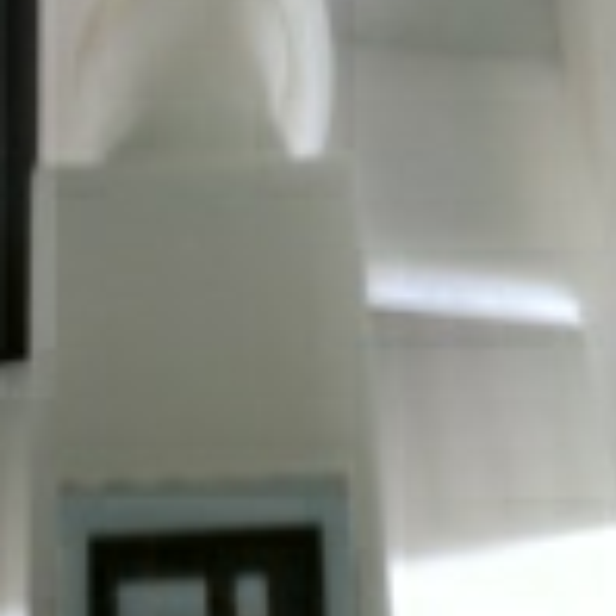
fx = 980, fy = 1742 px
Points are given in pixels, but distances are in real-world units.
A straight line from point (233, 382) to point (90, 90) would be 0.03 m long.
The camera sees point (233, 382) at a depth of 0.08 m.
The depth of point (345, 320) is 0.09 m.
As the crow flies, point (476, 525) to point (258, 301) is 0.08 m.
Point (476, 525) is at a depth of 0.15 m.
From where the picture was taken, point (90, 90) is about 0.10 m away.
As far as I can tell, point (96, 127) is 0.10 m from the camera.
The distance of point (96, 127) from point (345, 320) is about 0.03 m.
